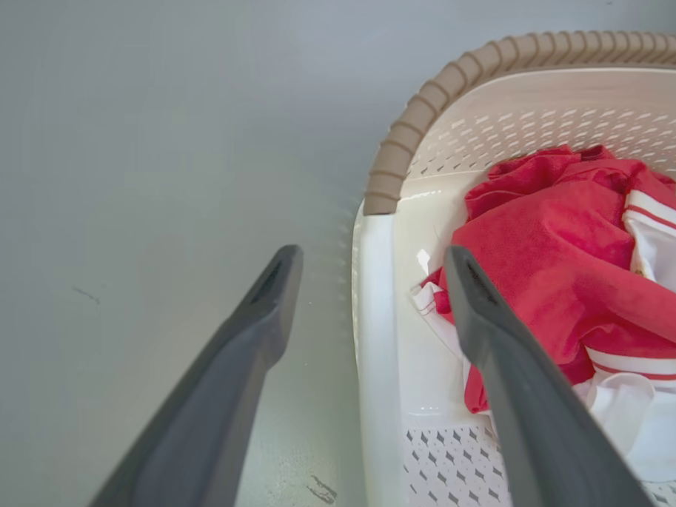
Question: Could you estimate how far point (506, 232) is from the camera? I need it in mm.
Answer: Approx. 185 mm.

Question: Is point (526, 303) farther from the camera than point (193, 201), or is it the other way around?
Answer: Point (193, 201).

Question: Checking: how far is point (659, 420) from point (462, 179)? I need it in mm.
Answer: Approx. 161 mm.

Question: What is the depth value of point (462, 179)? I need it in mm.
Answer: Approx. 224 mm.

